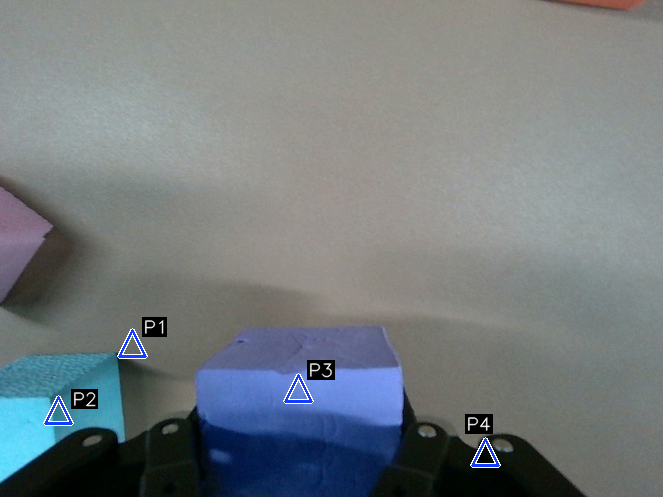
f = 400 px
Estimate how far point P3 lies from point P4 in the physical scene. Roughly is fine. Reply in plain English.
The distance separating point P4 and point P3 is roughly 52 mm.

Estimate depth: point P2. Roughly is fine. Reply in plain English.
From where the picture was taken, point P2 is about 195 mm away.

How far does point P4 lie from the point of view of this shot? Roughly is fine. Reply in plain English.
From where the picture was taken, point P4 is about 104 mm away.

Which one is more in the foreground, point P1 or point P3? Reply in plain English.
Checking point P1 against point P3, the one with less depth is point P3.

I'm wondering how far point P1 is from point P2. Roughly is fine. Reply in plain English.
The distance from point P2 to point P1 is 57 mm.

